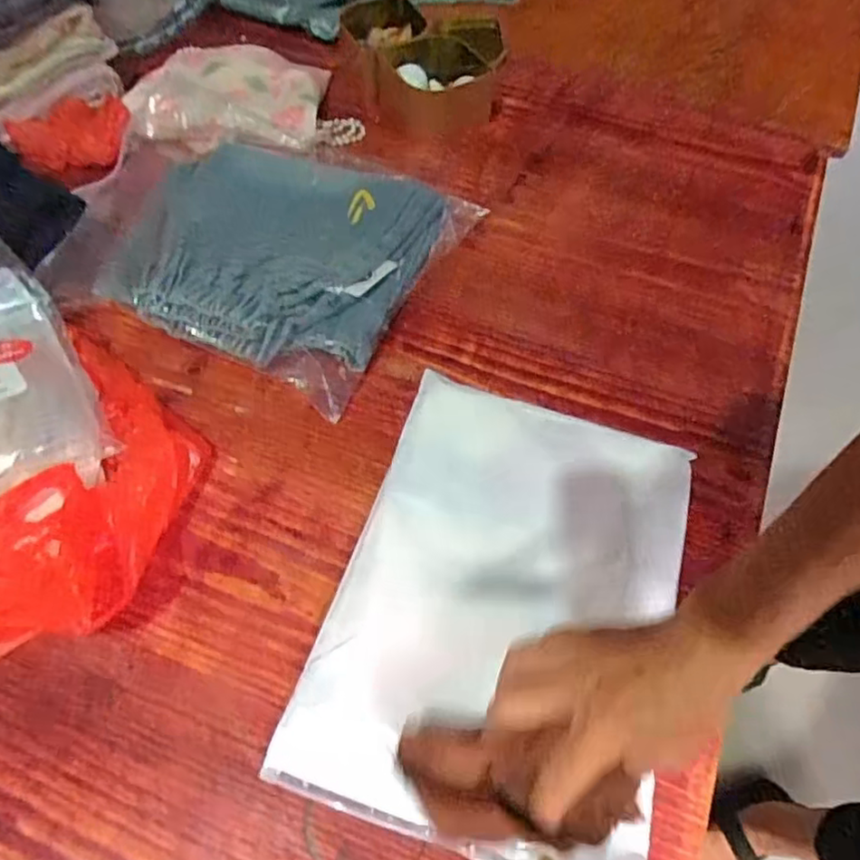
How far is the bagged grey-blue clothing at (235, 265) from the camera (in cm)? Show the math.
Opposite edges: (37, 276), (486, 212)
Real size ~ 42.6 cm
Size in pixels = sqrt((486 - 37)**2 + (276 - 212)**2) = 454 px
Focal length ~ 630 px
Depth = focal length * real size / size in pixels = 630 * 42.6 / 454 = 59.1 cm
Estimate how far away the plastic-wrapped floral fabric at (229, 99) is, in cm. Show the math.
Opposite edges: (128, 131), (362, 123)
Real size ~ 26.2 cm
Size in pixels = sqrt((362 - 128)**2 + (131 - 123)**2) = 234 px
Depth = focal length * real size / size in pixels = 630 * 26.2 / 234 = 70.5 cm
